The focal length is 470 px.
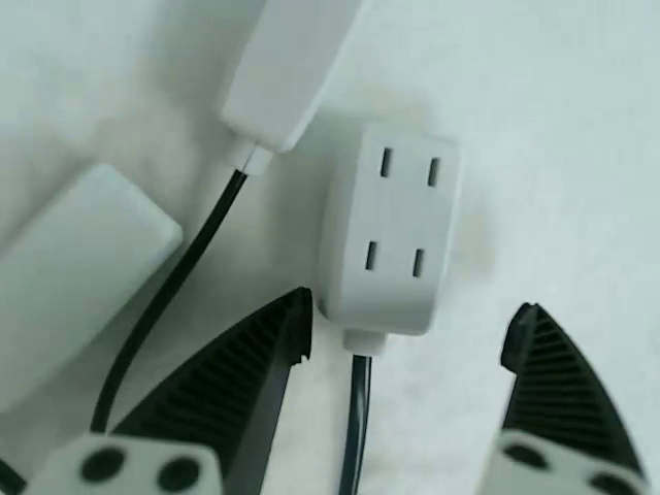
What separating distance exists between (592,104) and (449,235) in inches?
3.40

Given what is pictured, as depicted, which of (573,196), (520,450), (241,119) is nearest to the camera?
(520,450)

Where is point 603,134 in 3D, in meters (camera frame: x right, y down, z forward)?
(0.103, -0.039, 0.173)

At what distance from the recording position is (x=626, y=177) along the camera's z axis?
175 millimetres

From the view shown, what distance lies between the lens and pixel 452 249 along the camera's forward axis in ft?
0.535

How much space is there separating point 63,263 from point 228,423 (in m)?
0.075

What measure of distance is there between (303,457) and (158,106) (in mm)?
117

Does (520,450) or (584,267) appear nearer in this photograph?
(520,450)

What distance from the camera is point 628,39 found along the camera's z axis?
0.177 metres

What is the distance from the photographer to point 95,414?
0.137 meters

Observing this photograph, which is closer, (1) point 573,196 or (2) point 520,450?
(2) point 520,450

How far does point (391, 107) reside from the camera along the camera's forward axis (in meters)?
0.155

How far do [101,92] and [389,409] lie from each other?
0.435ft

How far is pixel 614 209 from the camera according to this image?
173 millimetres

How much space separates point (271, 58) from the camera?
0.417 feet

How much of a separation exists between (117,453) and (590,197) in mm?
168

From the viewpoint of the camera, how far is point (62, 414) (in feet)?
0.450

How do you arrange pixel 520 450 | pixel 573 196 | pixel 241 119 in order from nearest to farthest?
pixel 520 450
pixel 241 119
pixel 573 196

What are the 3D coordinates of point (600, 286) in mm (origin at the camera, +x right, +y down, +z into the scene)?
(100, 16, 171)

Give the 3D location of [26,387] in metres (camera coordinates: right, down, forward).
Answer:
(-0.081, 0.040, 0.128)

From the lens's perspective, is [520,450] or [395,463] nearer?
[520,450]

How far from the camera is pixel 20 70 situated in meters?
0.134

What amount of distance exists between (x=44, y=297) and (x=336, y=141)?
0.097 metres
